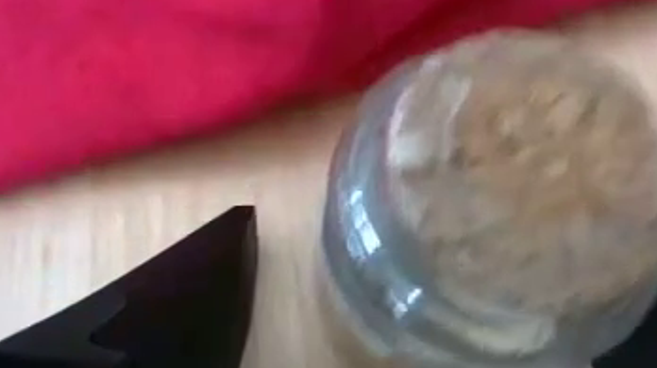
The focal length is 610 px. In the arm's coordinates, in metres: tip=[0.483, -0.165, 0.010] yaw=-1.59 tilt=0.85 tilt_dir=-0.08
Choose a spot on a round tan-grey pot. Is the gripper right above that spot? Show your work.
Round tan-grey pot: at (503, 227)
Going straight down, the gripper lands at: (394, 234)
Error right in the picture ≈ 0.003 m
Error up in the picture ≈ -0.015 m
Picture right, in the arm's axes = (cos(yaw), sin(yaw)) = (cos(-1.59), sin(-1.59)) = (-0.019, -1.000)
Picture up, in the arm's axes = (-sin(yaw), cos(yaw)) = (1.000, -0.019)
Move = error right · picture right + error up · picture up = 0.003 · (-0.019, -1.000) + (-0.015) · (1.000, -0.019) = (-0.015, -0.003) m
Goal = tip + move = (0.483, -0.165) + (-0.015, -0.003) = (0.468, -0.168) m
Distance to move = √((-0.015)² + (-0.003)²) = 0.015 m
Lined up (within 0.02 m)? 0.015 < 0.02, so yes
